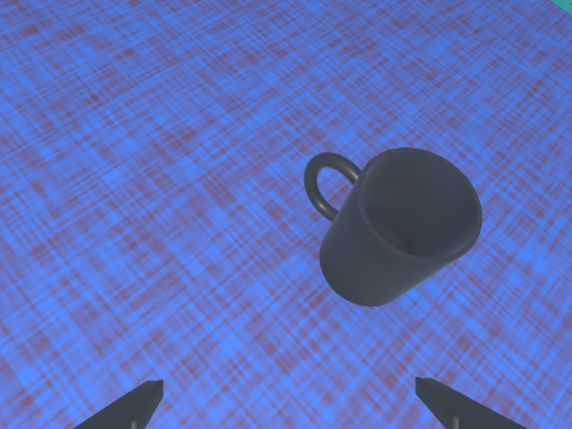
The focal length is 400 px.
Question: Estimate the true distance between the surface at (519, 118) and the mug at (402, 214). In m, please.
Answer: 0.206 m

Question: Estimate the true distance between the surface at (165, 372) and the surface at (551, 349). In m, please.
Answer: 0.286 m

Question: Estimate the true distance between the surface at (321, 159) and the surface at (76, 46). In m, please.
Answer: 0.272 m

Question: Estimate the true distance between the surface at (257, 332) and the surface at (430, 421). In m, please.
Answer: 0.133 m

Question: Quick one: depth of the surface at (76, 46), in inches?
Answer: 14.7 in

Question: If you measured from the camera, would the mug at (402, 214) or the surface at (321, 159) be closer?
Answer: the surface at (321, 159)

